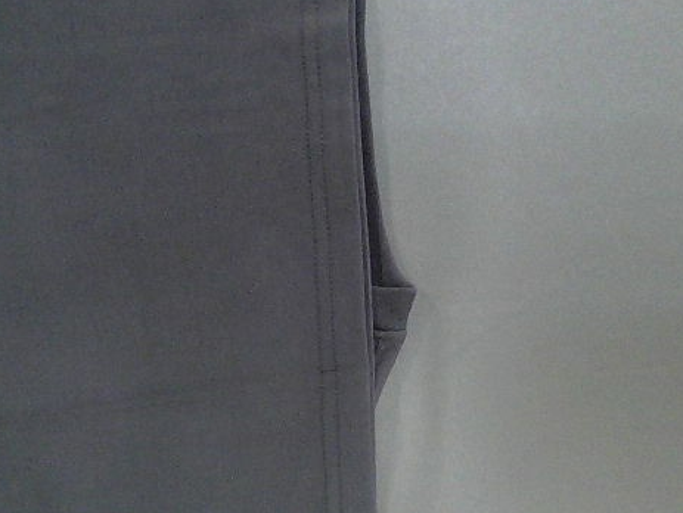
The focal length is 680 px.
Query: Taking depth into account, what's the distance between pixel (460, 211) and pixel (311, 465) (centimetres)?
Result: Around 12.6 cm, point to point.
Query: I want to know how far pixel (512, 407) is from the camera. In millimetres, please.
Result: About 292 mm from the camera.
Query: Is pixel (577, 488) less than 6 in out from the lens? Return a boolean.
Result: false
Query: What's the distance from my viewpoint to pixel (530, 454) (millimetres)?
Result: Somewhere near 291 mm.
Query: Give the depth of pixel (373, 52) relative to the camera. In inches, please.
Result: 11.8 in, roughly.
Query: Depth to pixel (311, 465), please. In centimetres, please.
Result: Close to 28.7 cm.
